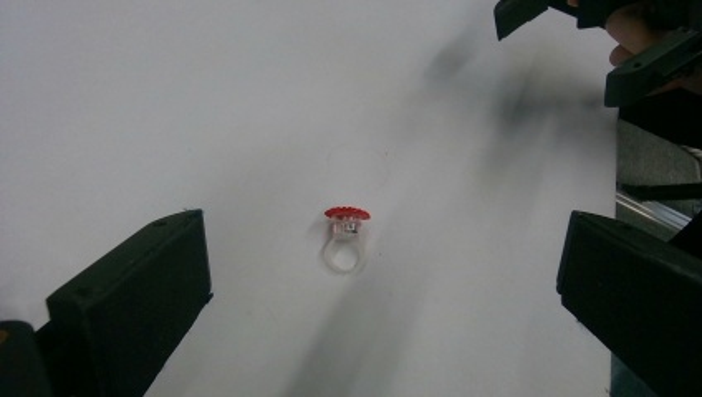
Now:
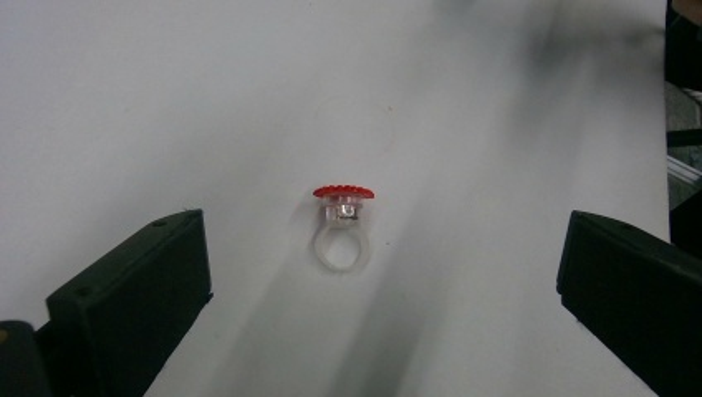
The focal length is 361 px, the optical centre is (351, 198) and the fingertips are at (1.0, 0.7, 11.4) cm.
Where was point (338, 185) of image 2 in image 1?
[343, 206]
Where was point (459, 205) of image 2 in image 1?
[438, 227]
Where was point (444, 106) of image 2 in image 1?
[429, 152]
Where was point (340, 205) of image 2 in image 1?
[344, 222]
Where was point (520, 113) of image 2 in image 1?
[491, 158]
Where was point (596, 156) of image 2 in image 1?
[554, 191]
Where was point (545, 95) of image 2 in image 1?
[513, 144]
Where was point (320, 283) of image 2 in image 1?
[326, 282]
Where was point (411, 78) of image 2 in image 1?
[403, 131]
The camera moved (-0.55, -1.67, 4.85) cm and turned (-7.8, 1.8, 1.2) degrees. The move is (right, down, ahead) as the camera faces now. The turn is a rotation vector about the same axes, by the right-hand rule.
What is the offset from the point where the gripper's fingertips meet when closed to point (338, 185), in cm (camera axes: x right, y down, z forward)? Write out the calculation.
Same point in image 1: (343, 206)
Lens distortion: small
Corrected for the turn = (343, 206) rotated by (7.8, -1.8, -1.2) degrees = (331, 157)
Shift in y = 157 − 185 = -28 px
Pixels from centre = 157 − 198 = -41 px
Depth = (focal length × move down − pixels from centre × move ahead) / shift = (361 × (-1.67) − (-41) × 4.85) / (-28) = (-602.87 − (-198.85)) / (-28) = -404.02 / (-28) = 14.4 cm
Right of the camera = (x − centre x) × depth / focal length = (338 − 351) × 14.4 / 361 = -0.5 cm
Down from the camera = (y − centre y) × depth / focal length = (185 − 198) × 14.4 / 361 = -0.5 cm
Offset = (right, down, depth) − fingertips = (-0.5, -0.5, 14.4) − (1.0, 0.7, 11.4) = (-1.5, -1.2, 3.0) cm
If I closed now, would that point be between the fingertips? no
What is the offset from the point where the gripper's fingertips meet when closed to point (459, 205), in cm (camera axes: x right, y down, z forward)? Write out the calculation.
Same point in image 1: (438, 227)
Lens distortion: small
Corrected for the turn = (438, 227) rotated by (7.8, -1.8, -1.2) degrees = (426, 176)
Shift in x = 426 − 459 = -33 px
Pixels from centre = 426 − 351 = 75 px
Depth = (focal length × move right − pixels from centre × move ahead) / shift = (361 × (-0.55) − 75 × 4.85) / (-33) = (-198.55 − 363.75) / (-33) = -562.3 / (-33) = 17.0 cm
Right of the camera = (x − centre x) × depth / focal length = (459 − 351) × 17.0 / 361 = 5.1 cm
Down from the camera = (y − centre y) × depth / focal length = (205 − 198) × 17.0 / 361 = 0.3 cm
Offset = (right, down, depth) − fingertips = (5.1, 0.3, 17.0) − (1.0, 0.7, 11.4) = (4.1, -0.4, 5.6) cm
If I closed now, would that point be between the fingertips? no
